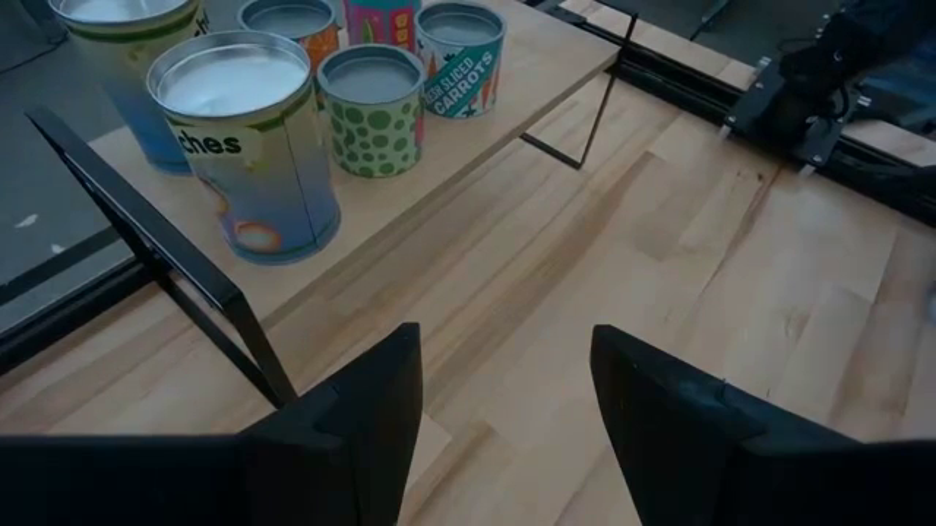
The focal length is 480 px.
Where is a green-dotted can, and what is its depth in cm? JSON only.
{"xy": [372, 75], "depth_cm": 28.5}
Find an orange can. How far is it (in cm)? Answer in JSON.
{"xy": [300, 21], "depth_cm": 32.0}
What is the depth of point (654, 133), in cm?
60.9
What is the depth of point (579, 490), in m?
0.35
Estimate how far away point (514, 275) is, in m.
0.46
